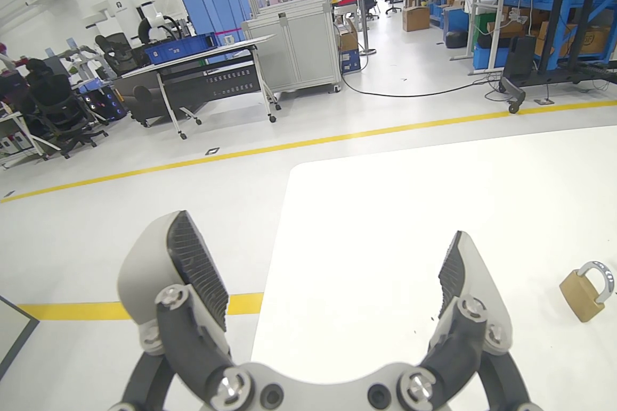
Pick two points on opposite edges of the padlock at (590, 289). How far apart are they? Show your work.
Actual size ~ 4.2 cm
Edge pixels: (575, 270), (604, 307)
Size in the image = sqrt((604 - 575)**2 + (307 - 270)**2) = 47 px
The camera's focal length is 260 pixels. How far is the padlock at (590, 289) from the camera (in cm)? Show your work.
Distance = focal length * actual size / size in the image = 260 * 4.2 / 47 = 23.2 cm
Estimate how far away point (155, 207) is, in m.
1.900
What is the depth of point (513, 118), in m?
1.909
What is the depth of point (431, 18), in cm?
502.1
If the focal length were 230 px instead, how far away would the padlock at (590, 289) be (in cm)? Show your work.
Distance = focal length * actual size / size in the image = 230 * 4.2 / 47 = 20.6 cm
